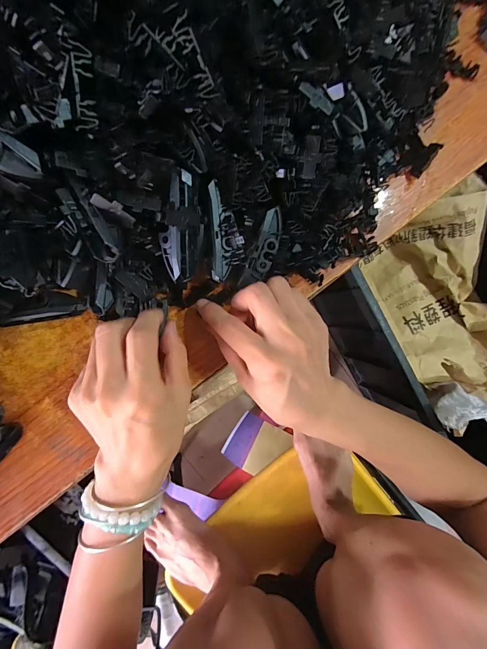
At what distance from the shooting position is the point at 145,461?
0.698ft

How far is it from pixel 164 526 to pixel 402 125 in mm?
556

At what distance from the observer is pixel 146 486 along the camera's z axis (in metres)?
0.224

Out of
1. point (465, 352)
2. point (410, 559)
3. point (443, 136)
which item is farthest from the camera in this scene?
point (465, 352)

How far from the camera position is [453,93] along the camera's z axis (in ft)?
0.928

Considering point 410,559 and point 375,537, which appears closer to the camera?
point 410,559

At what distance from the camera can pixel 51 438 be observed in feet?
0.825

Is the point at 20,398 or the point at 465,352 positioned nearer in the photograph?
the point at 20,398

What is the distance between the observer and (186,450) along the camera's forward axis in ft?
2.781

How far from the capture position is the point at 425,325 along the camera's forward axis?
30.79 inches

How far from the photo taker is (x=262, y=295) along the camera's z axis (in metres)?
0.209

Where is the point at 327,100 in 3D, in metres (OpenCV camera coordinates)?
(0.055, -0.147, 0.205)

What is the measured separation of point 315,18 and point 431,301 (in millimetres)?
756

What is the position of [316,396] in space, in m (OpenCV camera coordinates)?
(0.053, 0.053, 0.229)

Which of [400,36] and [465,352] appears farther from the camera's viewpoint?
[465,352]

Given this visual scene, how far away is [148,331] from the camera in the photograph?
202 mm

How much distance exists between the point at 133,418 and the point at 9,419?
0.426 ft

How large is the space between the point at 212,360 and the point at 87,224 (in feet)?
0.443

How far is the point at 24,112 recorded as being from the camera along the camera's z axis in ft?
0.490

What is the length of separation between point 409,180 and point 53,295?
31.4 centimetres

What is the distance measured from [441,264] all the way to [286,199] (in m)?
0.677

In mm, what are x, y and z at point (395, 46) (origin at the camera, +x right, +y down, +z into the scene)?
(114, -208, 235)

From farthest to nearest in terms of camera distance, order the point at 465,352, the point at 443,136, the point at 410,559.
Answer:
the point at 465,352 → the point at 443,136 → the point at 410,559
